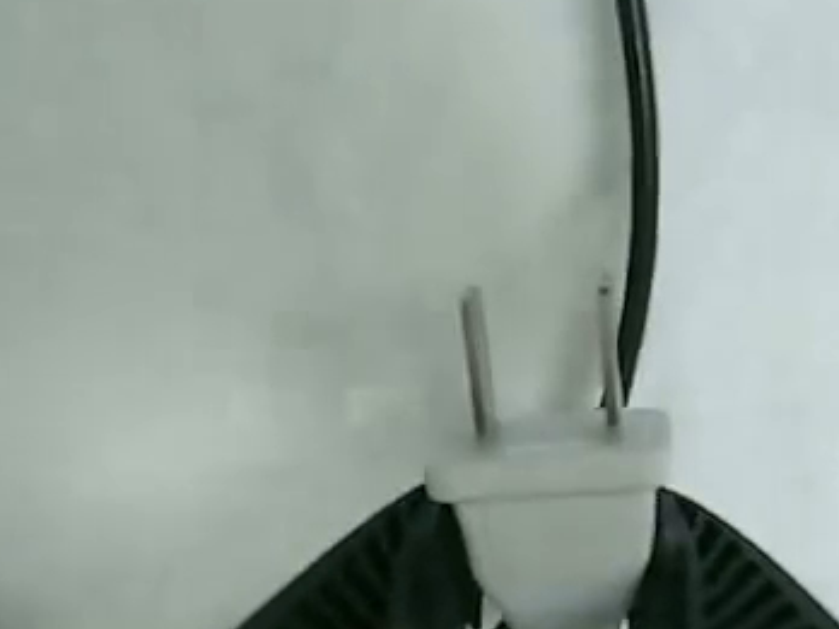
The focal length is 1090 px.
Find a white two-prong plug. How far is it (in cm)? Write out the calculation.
Pixel: (555, 495)
Endpoints: (454, 505), (651, 539)
Size in pixels = √((651 − 454)² + (539 − 505)²) = 200 px
Physical size ≈ 2.1 cm
Depth = focal length × physical size / size in pixels = 1090 × 2.1 / 200 = 11.4 cm
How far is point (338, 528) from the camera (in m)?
0.145
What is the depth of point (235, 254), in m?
0.134
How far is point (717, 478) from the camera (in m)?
0.143
